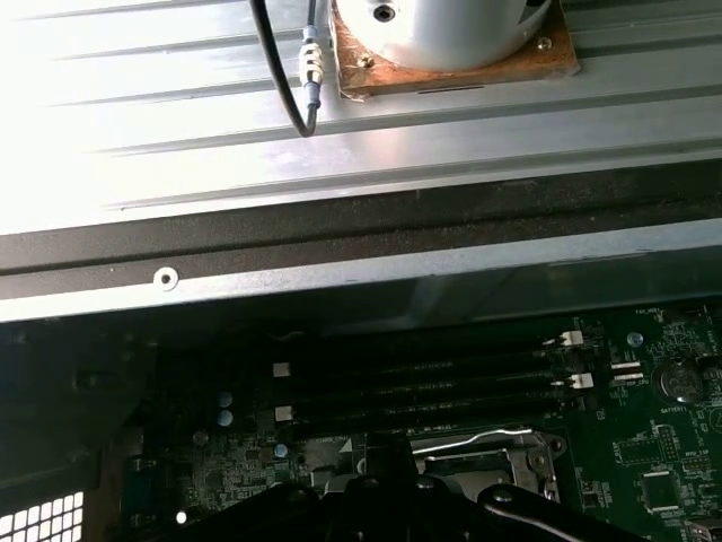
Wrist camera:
1. Which one is deeper in the image, the spot at x=56, y=303 or the spot at x=563, y=320?
The spot at x=563, y=320.
2. hey which is further back, the spot at x=533, y=418 or the spot at x=561, y=28
The spot at x=561, y=28.
3. Find the depth of the spot at x=379, y=199. I need it in cm.
9 centimeters.
4. I want to know how far the spot at x=470, y=229 is from the camera. I need it in cm.
9 centimeters.
5. Depth to the spot at x=545, y=447, please. I need it in cm.
21 centimeters.
6. How far is the spot at x=563, y=320 from the spot at x=56, y=303 in cm?
22 centimeters.
